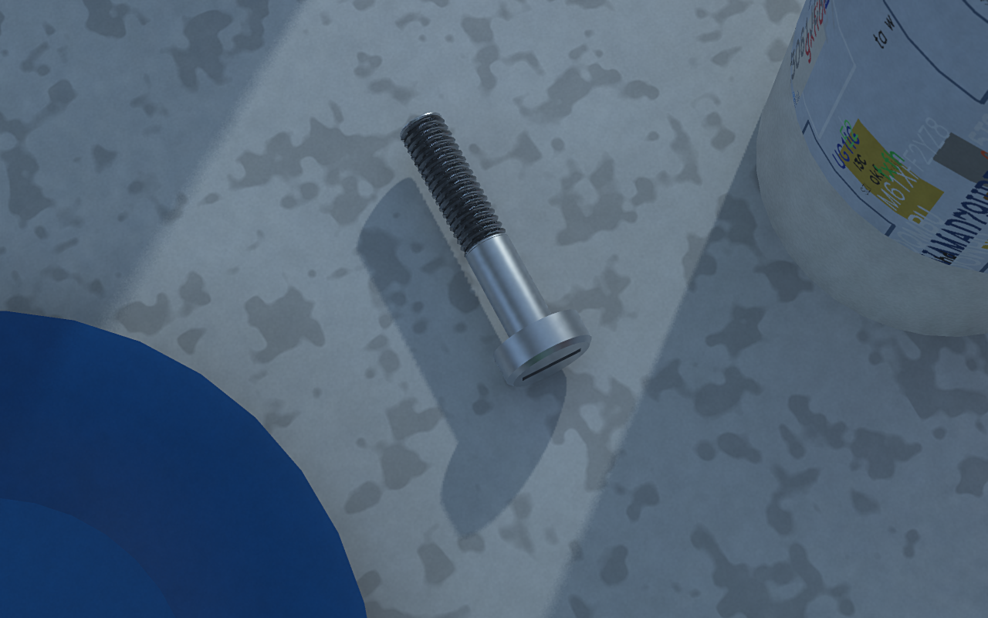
### How far is pixel x=306, y=551 from where the picture was taken?
a) 10.9 inches
b) 19.5 inches
a

### At what distance from the camera does the bolt at pixel x=494, y=260 appear?
a) 2.6 inches
b) 1.3 inches
c) 5.5 inches
d) 11.6 inches
d

### How far is the bolt at pixel x=494, y=260 away from pixel x=422, y=598?
a) 11.3 inches
b) 5.5 inches
c) 2.6 inches
d) 23.2 inches
c

